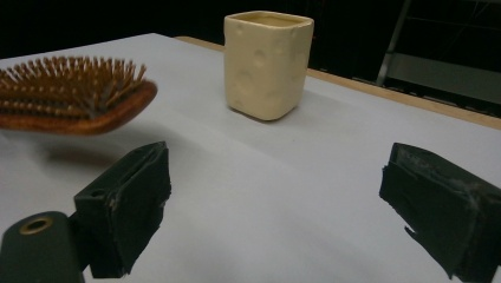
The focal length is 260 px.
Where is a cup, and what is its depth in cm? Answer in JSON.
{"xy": [266, 63], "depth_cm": 26.6}
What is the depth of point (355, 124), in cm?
32.0
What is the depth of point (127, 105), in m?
0.20
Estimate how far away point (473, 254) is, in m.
0.06
